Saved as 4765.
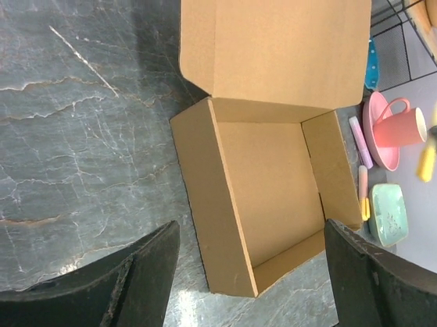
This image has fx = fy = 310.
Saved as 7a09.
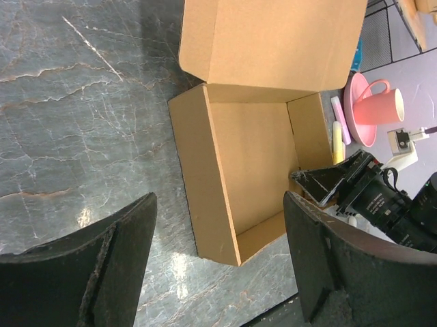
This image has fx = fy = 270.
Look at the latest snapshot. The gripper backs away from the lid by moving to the left.
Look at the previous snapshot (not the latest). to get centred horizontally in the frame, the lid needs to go left.
